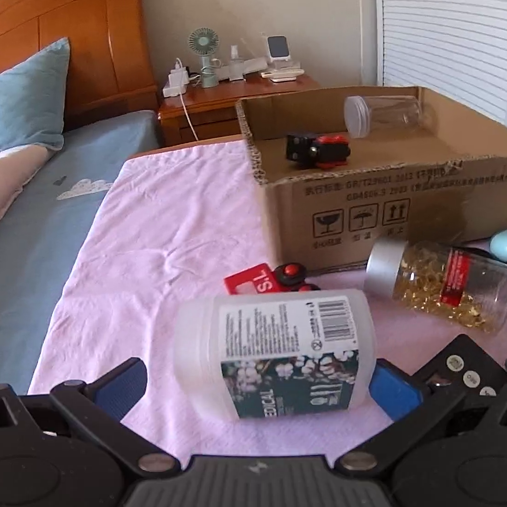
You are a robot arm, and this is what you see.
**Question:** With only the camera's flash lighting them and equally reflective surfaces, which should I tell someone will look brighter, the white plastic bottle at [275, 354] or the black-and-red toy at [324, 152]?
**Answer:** the white plastic bottle

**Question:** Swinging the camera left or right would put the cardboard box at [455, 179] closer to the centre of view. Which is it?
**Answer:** right

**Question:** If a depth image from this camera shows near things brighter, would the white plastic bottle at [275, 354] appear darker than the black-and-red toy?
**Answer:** no

